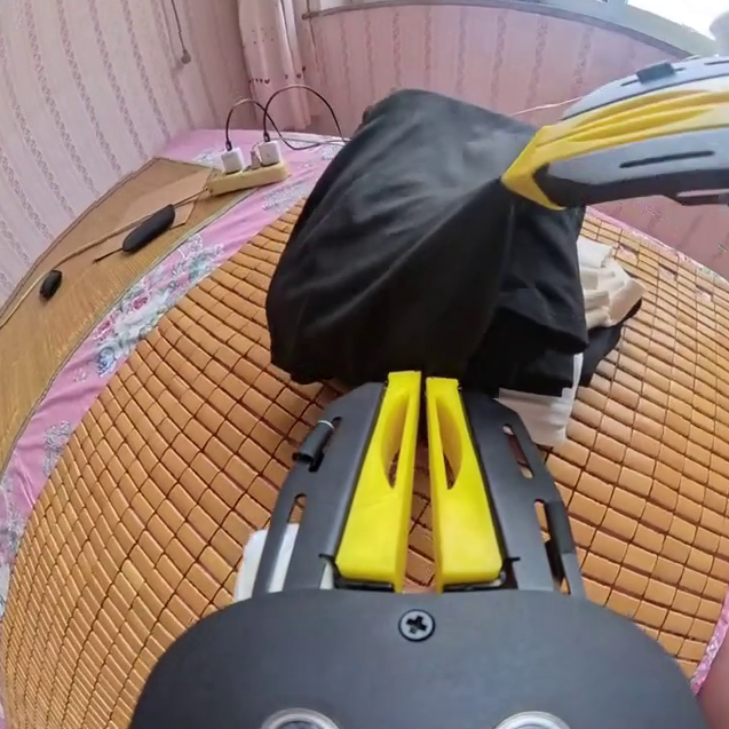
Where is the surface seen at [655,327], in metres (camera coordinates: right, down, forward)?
(0.407, -0.057, 0.330)

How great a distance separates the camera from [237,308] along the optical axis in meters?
0.48

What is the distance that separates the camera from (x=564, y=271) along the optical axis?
0.20m

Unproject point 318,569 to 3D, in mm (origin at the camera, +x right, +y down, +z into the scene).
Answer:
(-11, 42, 60)

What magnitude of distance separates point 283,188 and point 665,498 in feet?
2.84

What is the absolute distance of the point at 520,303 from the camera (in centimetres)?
19.6

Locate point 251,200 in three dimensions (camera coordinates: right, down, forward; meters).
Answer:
(-0.269, -0.365, 0.665)

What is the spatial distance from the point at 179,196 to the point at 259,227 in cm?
40.7

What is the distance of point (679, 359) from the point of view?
29.5cm

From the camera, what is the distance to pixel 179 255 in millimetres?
606

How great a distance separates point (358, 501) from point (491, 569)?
1.36 inches

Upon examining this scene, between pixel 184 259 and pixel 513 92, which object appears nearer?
pixel 184 259

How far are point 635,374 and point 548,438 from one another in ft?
0.59

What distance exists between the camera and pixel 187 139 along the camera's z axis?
1.10 meters

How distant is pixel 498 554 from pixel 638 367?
15.75 inches

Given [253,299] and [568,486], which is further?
[253,299]

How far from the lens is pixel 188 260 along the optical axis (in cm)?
58.9

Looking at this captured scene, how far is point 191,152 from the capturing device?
0.96 meters

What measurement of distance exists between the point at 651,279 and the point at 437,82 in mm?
1038

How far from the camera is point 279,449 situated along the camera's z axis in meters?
0.34

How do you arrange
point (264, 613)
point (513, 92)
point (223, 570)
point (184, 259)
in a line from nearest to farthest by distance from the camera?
point (264, 613) → point (223, 570) → point (184, 259) → point (513, 92)

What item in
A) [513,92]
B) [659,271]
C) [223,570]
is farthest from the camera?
[513,92]

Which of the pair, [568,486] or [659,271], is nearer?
[568,486]
